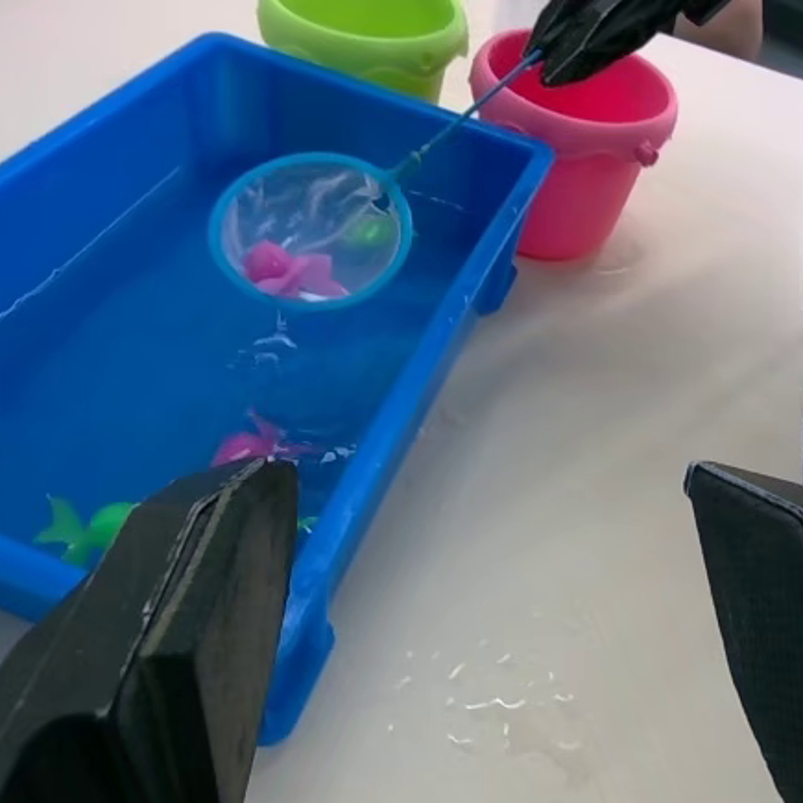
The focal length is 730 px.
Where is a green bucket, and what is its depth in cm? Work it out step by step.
Position in the image: (397, 45)
Edge pixels: (281, 50), (466, 50)
Size in the image = 466 − 281 = 185 px
Physical size ≈ 9.7 cm
Depth = focal length × physical size ÷ size in the image = 730 × 9.7 ÷ 185 = 38.3 cm
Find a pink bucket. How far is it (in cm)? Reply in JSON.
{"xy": [582, 130], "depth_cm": 34.1}
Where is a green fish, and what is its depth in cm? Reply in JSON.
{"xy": [82, 539], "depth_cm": 25.4}
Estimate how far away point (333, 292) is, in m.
0.296
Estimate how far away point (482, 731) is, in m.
0.250
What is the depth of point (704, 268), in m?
0.445
